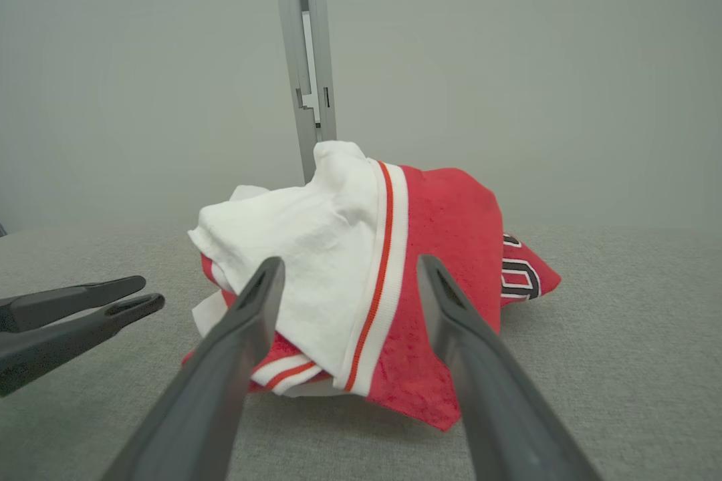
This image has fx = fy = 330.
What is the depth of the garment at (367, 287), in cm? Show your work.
Actual size ≈ 12.4 cm
Endpoints: (344, 394), (394, 165)
Size in the image = √((394 − 344)² + (394 − 165)²) = 234 px
Depth = focal length × actual size / size in the image = 330 × 12.4 / 234 = 17.5 cm
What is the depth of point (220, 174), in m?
0.732
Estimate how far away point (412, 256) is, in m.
0.169
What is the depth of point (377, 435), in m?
0.179
